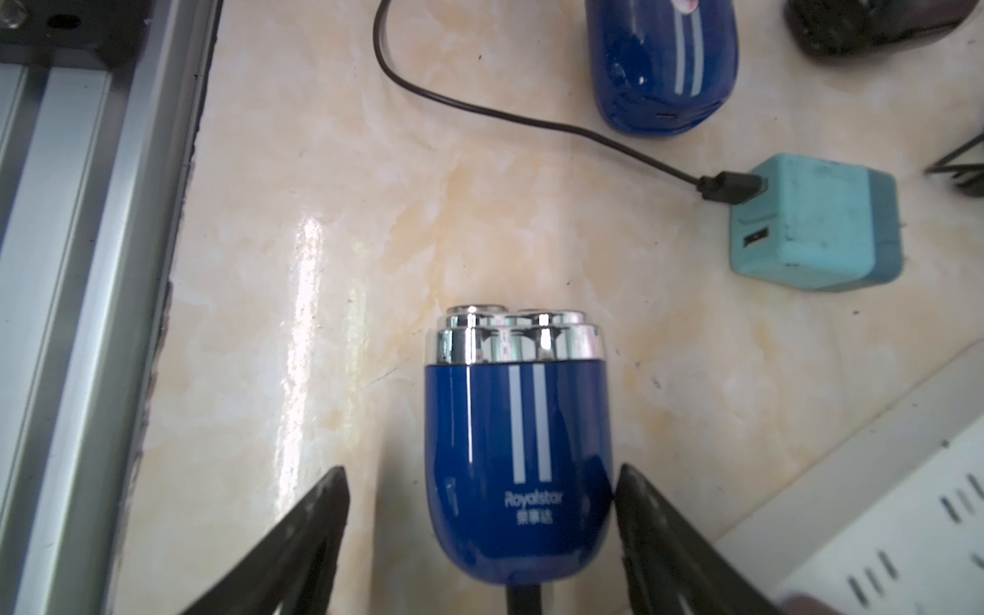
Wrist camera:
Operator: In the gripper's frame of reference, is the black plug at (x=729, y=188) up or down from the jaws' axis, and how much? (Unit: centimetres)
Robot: The gripper's vertical error to the black plug at (x=729, y=188), expressed in its own frame, is 6.3 cm up.
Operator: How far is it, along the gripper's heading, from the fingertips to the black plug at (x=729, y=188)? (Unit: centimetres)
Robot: 7.4 cm ahead.
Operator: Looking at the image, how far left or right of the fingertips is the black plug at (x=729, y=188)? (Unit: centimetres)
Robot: Roughly 9.5 cm right for the black plug at (x=729, y=188).
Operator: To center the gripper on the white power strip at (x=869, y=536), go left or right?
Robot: Hmm, right.
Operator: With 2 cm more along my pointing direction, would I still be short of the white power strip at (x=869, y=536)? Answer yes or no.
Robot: no
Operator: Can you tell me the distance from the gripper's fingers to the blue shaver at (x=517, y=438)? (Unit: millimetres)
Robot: The gap is 21 mm.
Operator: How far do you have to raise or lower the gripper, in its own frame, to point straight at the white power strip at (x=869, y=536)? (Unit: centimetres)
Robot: The gripper's vertical error to the white power strip at (x=869, y=536), expressed in its own frame, is 2.9 cm down.
